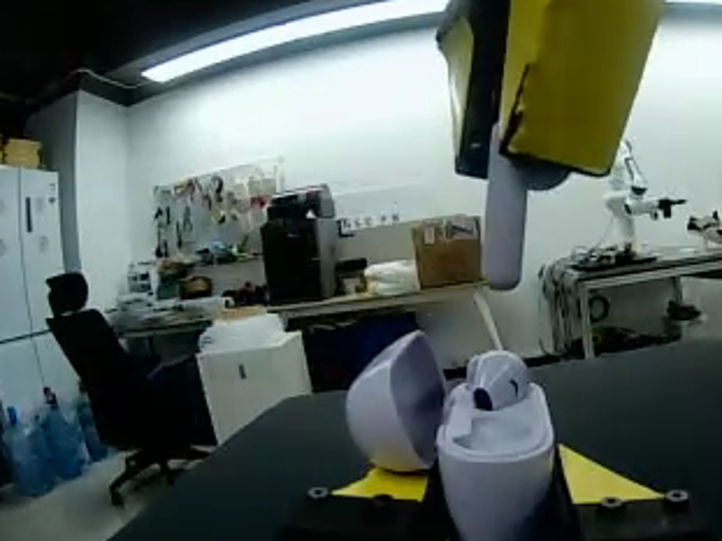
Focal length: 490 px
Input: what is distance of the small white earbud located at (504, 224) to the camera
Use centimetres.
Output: It's roughly 8.1 cm from the lens.
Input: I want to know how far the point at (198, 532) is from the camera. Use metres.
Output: 0.345 m or so.
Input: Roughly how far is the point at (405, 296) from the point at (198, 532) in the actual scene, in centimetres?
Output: I get 220.5 cm.
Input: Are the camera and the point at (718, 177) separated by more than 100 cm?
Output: yes
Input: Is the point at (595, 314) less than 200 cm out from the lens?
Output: no
